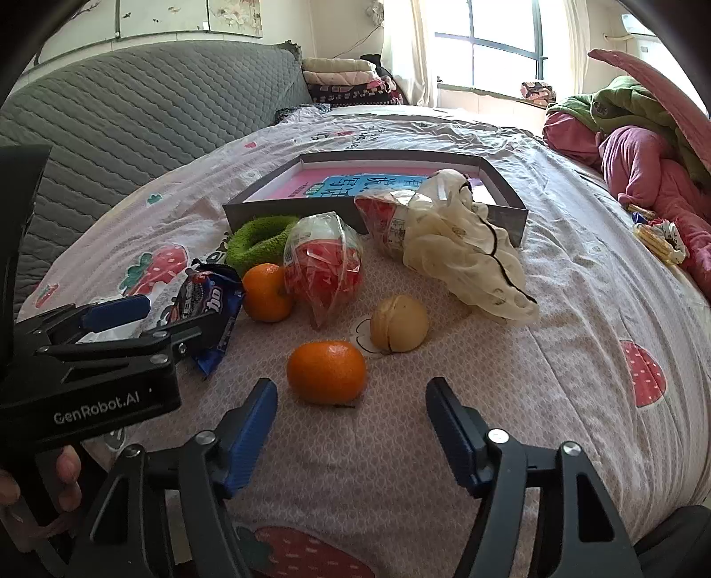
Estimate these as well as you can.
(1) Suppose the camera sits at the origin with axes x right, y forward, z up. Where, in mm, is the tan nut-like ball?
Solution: (24, 141, -6)
